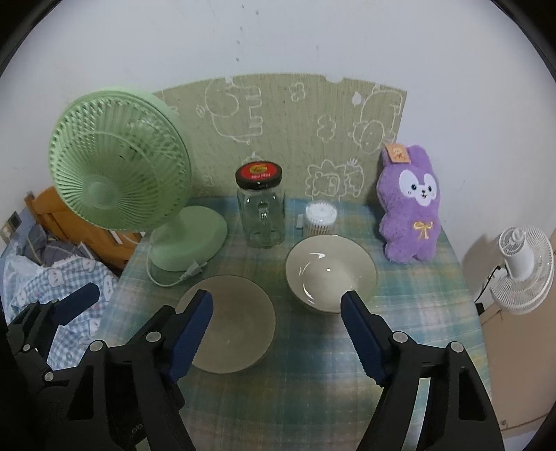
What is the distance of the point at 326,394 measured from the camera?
8.46 inches

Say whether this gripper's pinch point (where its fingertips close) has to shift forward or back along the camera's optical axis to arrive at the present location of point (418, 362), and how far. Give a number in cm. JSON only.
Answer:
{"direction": "back", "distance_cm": 7.4}

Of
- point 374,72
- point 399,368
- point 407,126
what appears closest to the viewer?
point 399,368

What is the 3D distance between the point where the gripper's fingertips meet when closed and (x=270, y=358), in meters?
0.178

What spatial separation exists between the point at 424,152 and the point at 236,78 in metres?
0.379

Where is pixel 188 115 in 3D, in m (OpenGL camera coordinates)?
(-0.172, 0.241, -0.344)

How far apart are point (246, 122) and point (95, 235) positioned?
717 millimetres

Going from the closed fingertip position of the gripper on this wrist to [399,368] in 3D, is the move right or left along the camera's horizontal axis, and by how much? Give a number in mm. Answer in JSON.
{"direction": "right", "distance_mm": 41}

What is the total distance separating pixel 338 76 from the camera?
10.84 inches

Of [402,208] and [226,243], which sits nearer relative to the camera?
[402,208]

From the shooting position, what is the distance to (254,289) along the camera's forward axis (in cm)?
25.7

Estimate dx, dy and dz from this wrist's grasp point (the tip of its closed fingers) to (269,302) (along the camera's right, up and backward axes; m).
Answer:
(-0.010, -0.039, -0.112)

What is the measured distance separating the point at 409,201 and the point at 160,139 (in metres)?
0.373

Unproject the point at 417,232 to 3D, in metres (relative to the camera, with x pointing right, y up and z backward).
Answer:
(0.246, 0.010, -0.315)

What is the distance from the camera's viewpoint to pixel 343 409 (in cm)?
19.7

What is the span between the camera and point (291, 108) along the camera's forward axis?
331 mm

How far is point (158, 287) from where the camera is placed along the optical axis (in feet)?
1.091

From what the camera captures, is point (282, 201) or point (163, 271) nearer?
point (282, 201)

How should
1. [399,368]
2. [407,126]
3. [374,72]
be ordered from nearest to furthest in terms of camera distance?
[399,368]
[374,72]
[407,126]

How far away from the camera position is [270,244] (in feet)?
1.268

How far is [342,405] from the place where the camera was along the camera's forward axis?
201mm

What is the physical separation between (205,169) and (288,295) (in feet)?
1.040

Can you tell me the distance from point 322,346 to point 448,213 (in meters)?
0.488

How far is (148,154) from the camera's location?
0.571 ft

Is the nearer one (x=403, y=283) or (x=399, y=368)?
(x=399, y=368)

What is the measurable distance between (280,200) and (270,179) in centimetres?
4.0

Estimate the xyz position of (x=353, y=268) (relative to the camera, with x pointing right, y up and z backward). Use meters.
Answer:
(0.112, -0.045, -0.298)
